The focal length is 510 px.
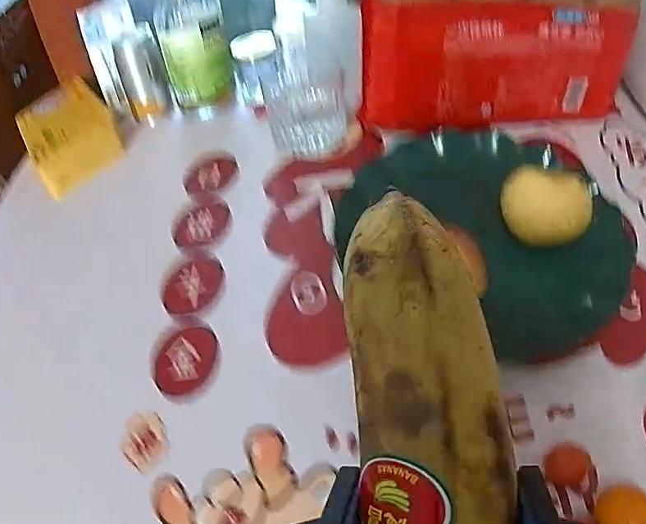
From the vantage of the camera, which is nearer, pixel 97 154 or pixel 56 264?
pixel 56 264

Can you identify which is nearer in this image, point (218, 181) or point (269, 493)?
point (269, 493)

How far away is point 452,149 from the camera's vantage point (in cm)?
44.3

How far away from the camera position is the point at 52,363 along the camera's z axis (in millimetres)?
377

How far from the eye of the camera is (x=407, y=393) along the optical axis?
9.9 cm

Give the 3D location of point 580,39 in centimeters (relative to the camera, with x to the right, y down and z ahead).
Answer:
(22.9, -22.6, 40.7)

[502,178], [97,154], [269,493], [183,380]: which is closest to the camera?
[269,493]

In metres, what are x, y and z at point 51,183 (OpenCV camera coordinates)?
(-0.303, -0.097, 0.499)

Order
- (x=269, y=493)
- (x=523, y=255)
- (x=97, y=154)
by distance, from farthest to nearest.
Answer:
(x=97, y=154) → (x=523, y=255) → (x=269, y=493)

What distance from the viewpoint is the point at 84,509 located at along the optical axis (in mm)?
298

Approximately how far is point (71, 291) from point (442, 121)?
0.384 meters

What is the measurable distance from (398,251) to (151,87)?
525 mm

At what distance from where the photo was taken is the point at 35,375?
372 millimetres

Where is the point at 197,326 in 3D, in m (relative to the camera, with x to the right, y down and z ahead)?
(-0.098, 0.046, 0.379)

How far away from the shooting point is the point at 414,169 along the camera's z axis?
436 mm

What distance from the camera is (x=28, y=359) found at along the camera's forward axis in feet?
1.260

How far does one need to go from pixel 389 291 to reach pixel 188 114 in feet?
1.702

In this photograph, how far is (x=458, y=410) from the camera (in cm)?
9.3

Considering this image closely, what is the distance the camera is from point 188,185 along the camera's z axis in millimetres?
486

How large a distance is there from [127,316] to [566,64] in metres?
0.459

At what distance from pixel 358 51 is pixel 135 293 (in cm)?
29.0

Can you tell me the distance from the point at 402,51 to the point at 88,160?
0.345 metres

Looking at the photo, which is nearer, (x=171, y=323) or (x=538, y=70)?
(x=171, y=323)
